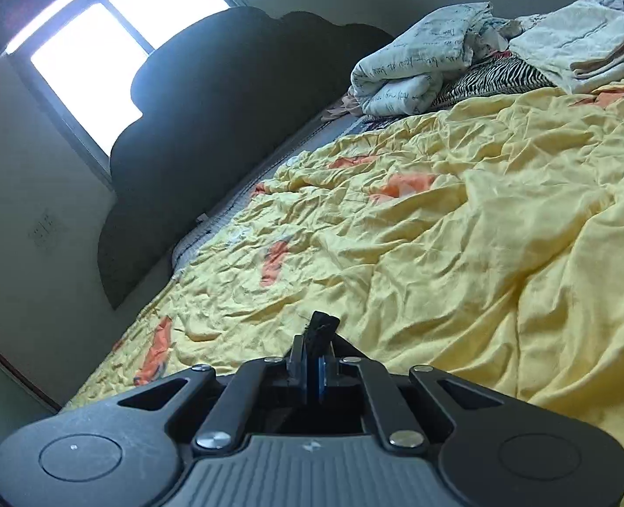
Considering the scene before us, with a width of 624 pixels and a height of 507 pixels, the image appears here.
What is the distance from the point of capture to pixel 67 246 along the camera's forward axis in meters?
1.23

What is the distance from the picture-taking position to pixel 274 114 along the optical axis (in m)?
1.44

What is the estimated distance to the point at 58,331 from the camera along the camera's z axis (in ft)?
4.15

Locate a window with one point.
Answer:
(96, 61)

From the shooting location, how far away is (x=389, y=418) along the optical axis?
62mm

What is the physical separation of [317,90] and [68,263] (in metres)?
1.48

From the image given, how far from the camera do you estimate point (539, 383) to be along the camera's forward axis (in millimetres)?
113

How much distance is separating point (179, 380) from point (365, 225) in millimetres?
257

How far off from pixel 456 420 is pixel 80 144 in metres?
1.64

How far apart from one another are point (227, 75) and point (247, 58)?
0.424 feet

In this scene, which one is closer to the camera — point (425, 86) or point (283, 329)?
point (283, 329)

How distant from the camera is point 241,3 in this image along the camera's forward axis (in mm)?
1311

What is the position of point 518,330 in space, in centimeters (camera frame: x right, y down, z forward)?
(10.9, 3.9, 14.4)

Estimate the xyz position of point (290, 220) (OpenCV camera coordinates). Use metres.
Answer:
(-0.032, -0.049, 0.482)

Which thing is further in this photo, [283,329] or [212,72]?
[212,72]

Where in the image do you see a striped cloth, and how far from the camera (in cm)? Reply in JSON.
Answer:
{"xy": [490, 78], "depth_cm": 46.5}

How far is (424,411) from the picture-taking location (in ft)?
0.23

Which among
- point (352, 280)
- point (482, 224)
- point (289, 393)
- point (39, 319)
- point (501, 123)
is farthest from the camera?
point (39, 319)

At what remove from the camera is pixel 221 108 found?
4.426ft
